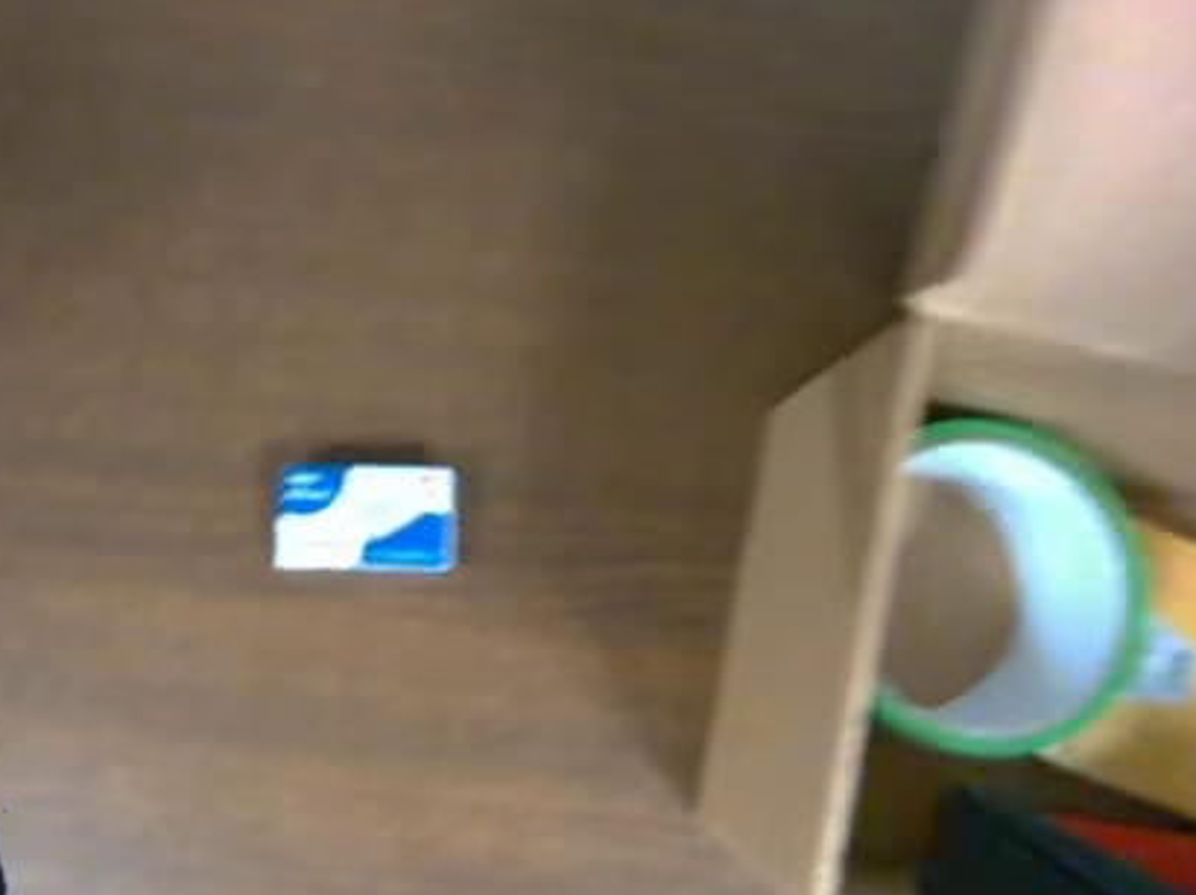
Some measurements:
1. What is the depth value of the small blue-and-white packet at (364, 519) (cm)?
Somewhere near 29.0 cm.
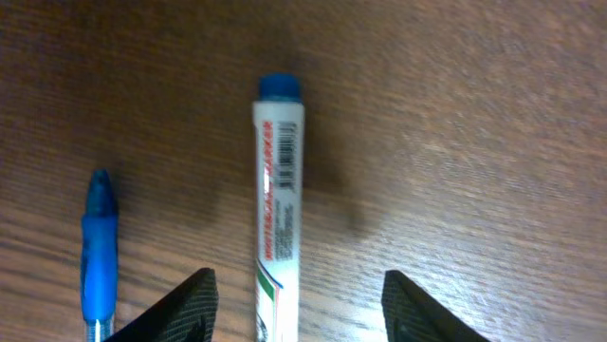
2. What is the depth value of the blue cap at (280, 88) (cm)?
Somewhere near 9.3 cm.
